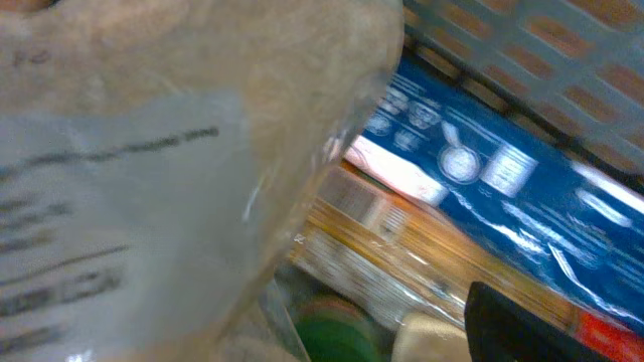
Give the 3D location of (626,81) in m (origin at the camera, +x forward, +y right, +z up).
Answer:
(0.141, 0.134, 0.043)

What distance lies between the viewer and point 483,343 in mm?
84

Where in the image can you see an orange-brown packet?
[404,250]

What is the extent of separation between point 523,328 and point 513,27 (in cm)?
14.4

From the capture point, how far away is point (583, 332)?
0.190m

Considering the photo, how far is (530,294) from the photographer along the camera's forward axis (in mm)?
193

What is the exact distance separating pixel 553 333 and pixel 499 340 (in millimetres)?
14

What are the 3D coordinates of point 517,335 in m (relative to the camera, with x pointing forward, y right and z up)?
(0.070, 0.043, -0.034)

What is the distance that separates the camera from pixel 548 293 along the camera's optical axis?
0.631 feet

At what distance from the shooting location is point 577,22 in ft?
0.440

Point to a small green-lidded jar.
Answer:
[337, 337]

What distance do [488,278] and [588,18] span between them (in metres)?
0.141

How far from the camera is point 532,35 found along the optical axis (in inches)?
5.97

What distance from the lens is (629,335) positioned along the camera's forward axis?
0.189m

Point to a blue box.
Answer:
[503, 191]

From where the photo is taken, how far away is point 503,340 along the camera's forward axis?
0.246ft
